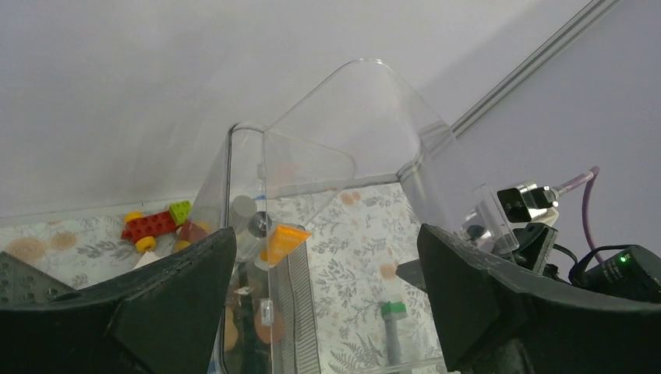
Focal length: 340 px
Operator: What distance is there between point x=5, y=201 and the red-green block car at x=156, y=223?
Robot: 17.9 cm.
